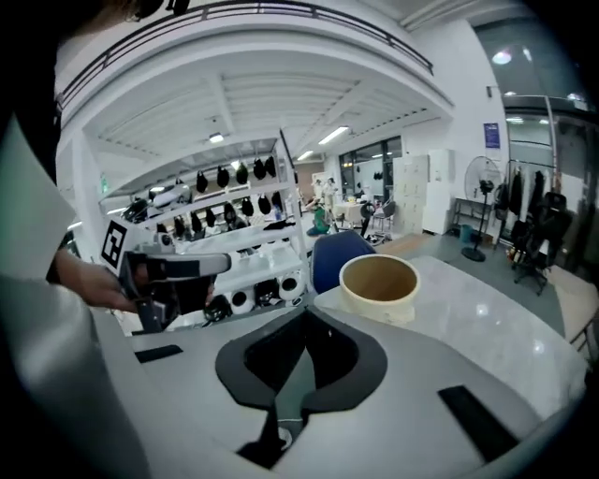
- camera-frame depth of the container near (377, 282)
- 38.6 centimeters
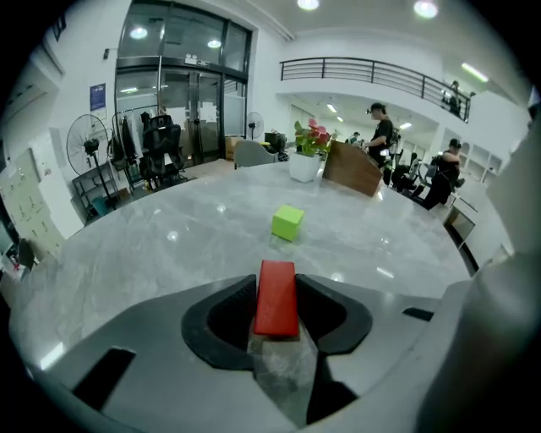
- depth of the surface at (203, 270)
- 11.3 centimeters
